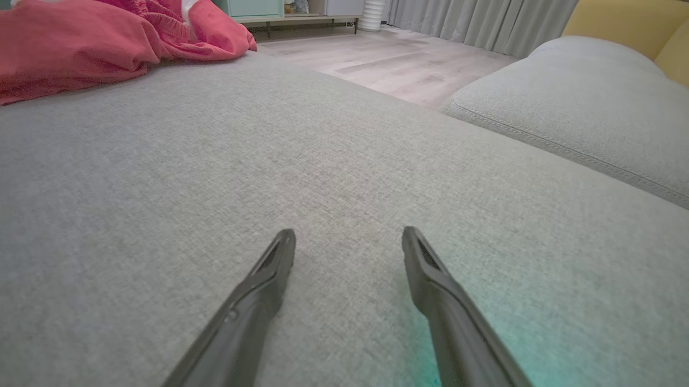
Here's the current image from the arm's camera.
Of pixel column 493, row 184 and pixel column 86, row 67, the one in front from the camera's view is pixel column 493, row 184.
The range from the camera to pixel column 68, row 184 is 13.2 cm.
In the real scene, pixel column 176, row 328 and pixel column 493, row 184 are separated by 17.2 cm, point to point.
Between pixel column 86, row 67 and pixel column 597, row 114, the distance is 61.8 cm.
